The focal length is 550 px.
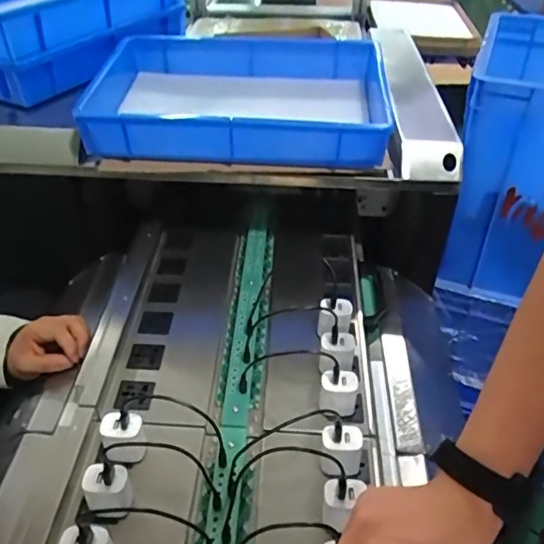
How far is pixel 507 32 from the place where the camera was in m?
0.992

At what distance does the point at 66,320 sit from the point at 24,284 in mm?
335

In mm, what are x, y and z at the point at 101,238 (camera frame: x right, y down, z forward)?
(-304, -59, 973)

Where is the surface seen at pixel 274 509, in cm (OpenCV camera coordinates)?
(0.2, 23.8, 54.5)

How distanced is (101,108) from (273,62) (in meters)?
0.309

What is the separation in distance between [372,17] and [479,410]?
1310 millimetres

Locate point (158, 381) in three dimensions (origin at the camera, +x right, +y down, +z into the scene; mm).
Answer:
(-139, 134, 667)

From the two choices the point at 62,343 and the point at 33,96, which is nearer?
the point at 62,343

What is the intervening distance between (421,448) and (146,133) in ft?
1.744

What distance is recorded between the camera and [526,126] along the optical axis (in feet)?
2.455

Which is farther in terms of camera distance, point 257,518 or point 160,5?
point 160,5

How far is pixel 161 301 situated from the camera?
766 millimetres

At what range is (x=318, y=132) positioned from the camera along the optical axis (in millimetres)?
725

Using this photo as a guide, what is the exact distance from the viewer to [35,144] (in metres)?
0.852

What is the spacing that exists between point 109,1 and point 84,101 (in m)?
0.232

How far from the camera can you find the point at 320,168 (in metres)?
0.762

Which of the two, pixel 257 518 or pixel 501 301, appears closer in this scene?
pixel 257 518

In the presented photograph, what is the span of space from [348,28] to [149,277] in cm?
92.0

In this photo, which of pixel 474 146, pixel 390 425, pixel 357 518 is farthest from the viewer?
pixel 474 146

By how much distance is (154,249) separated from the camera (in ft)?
2.728

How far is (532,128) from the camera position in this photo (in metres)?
0.748

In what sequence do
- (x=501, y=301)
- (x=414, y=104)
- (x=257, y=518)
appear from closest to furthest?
(x=257, y=518), (x=501, y=301), (x=414, y=104)

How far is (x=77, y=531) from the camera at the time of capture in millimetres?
478
